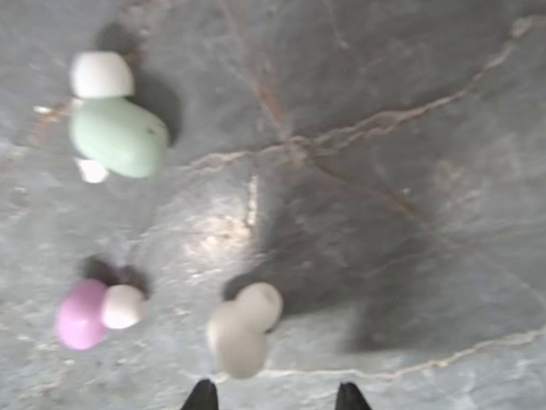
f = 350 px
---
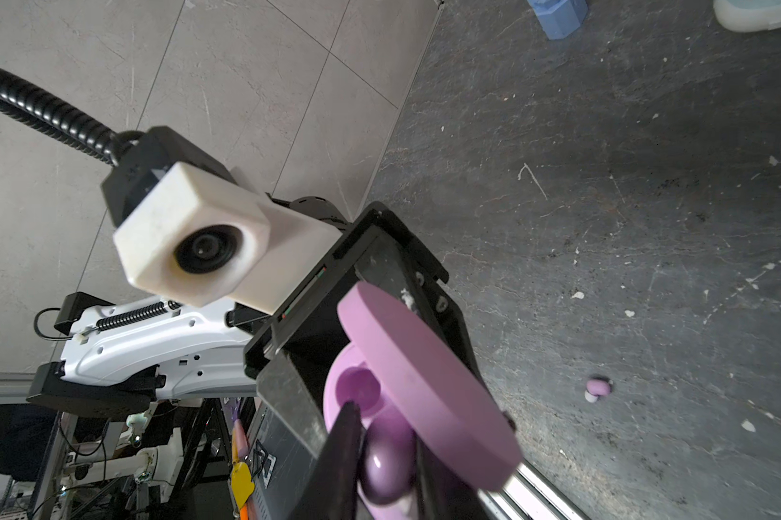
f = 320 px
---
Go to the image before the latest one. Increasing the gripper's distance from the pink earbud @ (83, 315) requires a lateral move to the right.
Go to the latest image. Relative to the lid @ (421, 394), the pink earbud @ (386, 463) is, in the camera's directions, 0.3 inches left, 1.0 inches down and 0.6 inches forward.
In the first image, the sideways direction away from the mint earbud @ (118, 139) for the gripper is right.
